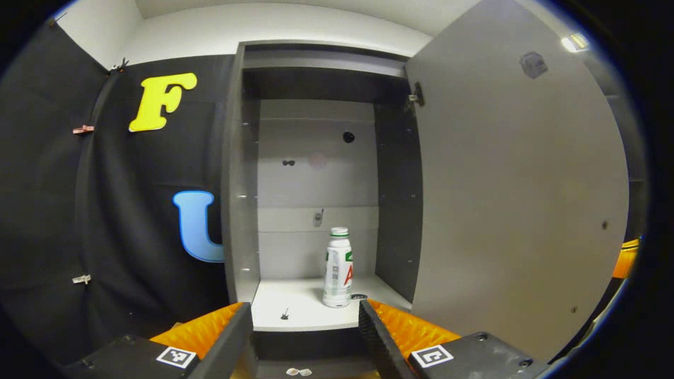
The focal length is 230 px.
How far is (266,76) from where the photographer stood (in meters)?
0.422

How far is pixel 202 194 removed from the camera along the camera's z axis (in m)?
0.712

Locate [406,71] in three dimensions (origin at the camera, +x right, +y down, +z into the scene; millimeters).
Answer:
(168, -302, 435)

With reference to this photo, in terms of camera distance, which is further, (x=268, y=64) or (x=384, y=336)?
(x=268, y=64)

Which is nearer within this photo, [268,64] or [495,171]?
[495,171]

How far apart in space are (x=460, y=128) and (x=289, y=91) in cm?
45.5

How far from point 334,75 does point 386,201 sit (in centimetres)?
39.4

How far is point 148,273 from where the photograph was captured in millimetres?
598

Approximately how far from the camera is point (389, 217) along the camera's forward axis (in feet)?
1.967

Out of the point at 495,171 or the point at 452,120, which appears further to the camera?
the point at 452,120

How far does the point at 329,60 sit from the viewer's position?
15.79 inches

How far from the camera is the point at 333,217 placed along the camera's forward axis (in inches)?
25.65

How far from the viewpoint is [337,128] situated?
0.676m

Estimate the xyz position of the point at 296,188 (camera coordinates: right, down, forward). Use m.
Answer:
(-0.115, -0.004, 0.635)

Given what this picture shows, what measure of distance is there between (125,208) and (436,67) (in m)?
1.077

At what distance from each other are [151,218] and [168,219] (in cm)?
8.0

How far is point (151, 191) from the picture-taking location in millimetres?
638
